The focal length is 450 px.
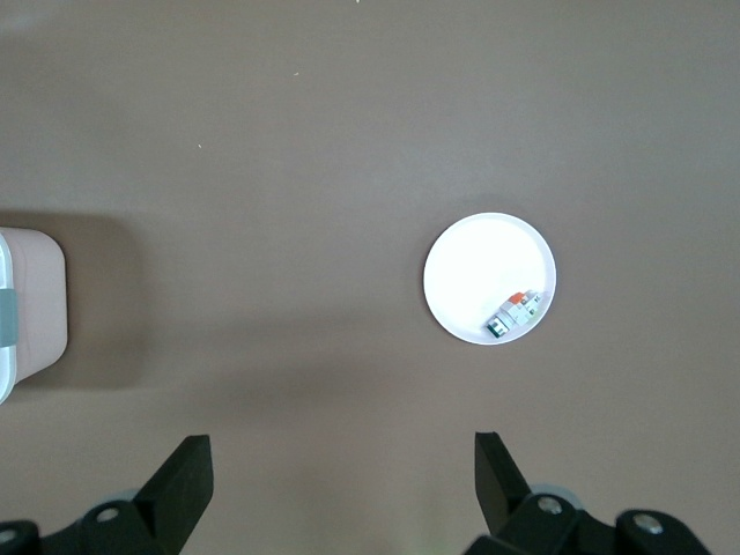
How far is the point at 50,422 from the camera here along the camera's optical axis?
2.169 feet

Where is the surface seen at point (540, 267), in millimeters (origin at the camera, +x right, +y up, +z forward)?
(237, 16, 630)

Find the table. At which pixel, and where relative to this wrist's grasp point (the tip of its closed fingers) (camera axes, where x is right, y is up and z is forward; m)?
(341, 445), offset (-0.035, -0.187, 0.499)

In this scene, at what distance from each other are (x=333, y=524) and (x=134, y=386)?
0.36 metres

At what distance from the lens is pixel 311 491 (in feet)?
2.20

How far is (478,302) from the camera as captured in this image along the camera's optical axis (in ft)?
2.10

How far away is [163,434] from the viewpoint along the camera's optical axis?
66.2cm

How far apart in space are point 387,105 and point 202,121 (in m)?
0.26

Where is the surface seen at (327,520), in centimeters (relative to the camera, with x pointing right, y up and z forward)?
(-6.8, -36.7, 67.5)

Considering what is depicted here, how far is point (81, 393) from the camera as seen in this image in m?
0.66

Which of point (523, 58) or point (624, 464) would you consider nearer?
point (523, 58)

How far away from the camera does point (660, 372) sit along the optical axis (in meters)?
0.65

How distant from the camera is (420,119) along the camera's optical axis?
0.62 metres

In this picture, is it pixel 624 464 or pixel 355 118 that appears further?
pixel 624 464

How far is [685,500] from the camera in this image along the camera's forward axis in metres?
0.67

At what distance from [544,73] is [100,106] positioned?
2.027 ft

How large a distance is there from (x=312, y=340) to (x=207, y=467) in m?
0.50

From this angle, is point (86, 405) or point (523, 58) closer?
point (523, 58)
